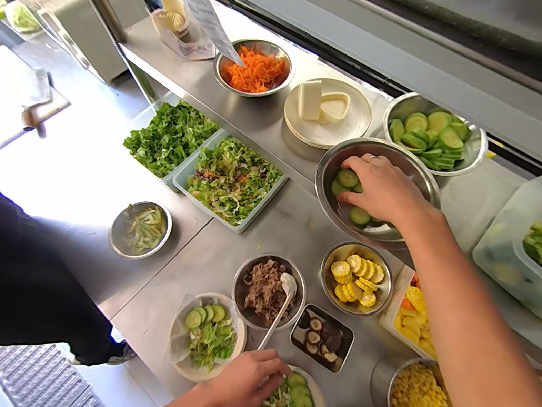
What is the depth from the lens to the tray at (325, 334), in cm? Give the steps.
Edges: (297, 321), (348, 356)
Actual size parallel to the image plane ~ 15.9 cm
Apparent size = sqrt((348 - 297)**2 + (356 - 321)**2) = 62 px
Focal length ~ 230 px
Depth = focal length * actual size / apparent size = 230 * 15.9 / 62 = 59.0 cm
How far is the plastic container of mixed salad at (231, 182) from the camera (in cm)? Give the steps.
Edges: (199, 149), (265, 207)
Actual size parallel to the image plane ~ 26.7 cm
Apparent size = sqrt((265 - 199)**2 + (207 - 149)**2) = 88 px
Depth = focal length * actual size / apparent size = 230 * 26.7 / 88 = 69.8 cm
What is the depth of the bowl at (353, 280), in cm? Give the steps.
Edges: (354, 241), (354, 315)
Actual size parallel to the image plane ~ 20.8 cm
Apparent size = 315 - 241 = 74 px
Depth = focal length * actual size / apparent size = 230 * 20.8 / 74 = 64.6 cm
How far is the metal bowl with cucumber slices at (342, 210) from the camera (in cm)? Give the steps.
Edges: (316, 193), (439, 193)
Actual size parallel to the image plane ~ 21.9 cm
Apparent size = 439 - 316 = 123 px
Depth = focal length * actual size / apparent size = 230 * 21.9 / 123 = 41.0 cm
